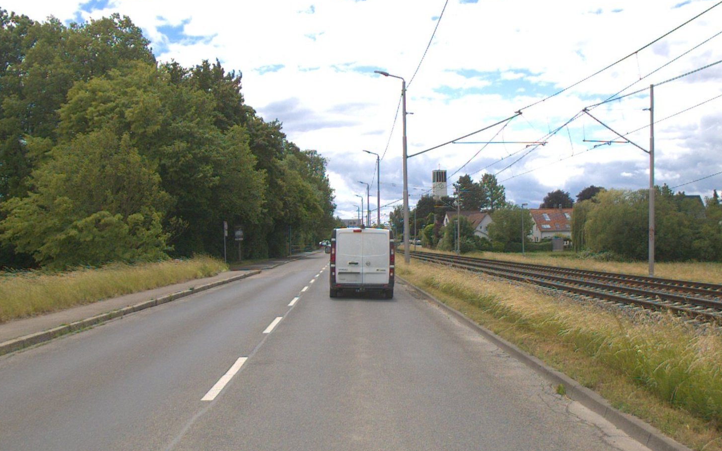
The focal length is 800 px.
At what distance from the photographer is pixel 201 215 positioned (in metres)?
53.7

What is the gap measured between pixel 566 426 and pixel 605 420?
448 mm

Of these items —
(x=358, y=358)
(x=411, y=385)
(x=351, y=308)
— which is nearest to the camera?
(x=411, y=385)

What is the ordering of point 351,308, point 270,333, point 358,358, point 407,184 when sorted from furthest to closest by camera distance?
point 407,184, point 351,308, point 270,333, point 358,358

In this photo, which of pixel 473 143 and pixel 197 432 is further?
pixel 473 143

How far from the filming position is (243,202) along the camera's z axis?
54.1m

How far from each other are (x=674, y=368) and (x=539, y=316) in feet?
15.6

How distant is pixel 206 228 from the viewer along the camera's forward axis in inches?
2134

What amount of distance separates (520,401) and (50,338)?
8.86 m

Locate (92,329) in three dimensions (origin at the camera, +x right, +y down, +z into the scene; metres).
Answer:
(-5.08, 1.87, 15.19)

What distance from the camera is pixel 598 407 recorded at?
7544mm

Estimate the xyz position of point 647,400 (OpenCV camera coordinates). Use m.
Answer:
(2.59, 1.51, 7.21)

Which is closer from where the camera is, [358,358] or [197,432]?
[197,432]

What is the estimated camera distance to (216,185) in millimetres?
53861

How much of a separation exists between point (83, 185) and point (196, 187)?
9.41m

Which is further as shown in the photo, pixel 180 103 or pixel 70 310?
pixel 180 103

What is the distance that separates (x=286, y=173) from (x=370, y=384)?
233 feet

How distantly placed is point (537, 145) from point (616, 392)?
30617 millimetres

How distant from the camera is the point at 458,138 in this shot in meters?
37.3

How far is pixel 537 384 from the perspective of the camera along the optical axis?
8.85 meters

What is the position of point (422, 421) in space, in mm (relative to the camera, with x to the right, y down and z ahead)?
(537, 1638, 6985)

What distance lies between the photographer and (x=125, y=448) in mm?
6003

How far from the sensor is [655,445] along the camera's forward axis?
6.30 m
